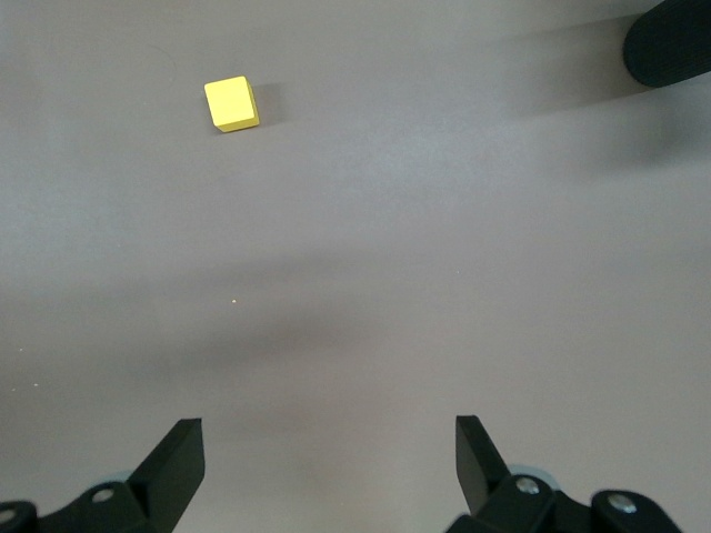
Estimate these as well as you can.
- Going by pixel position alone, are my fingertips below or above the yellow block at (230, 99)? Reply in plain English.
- In the photo, the fingertips are below the yellow block at (230, 99).
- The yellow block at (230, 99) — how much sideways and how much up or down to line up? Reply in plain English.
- That's 136 millimetres left and 217 millimetres up.
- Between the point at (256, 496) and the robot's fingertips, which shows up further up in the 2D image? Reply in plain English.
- The robot's fingertips are further up in the 2D image.
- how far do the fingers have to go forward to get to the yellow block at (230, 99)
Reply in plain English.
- The yellow block at (230, 99) is 367 millimetres ahead.
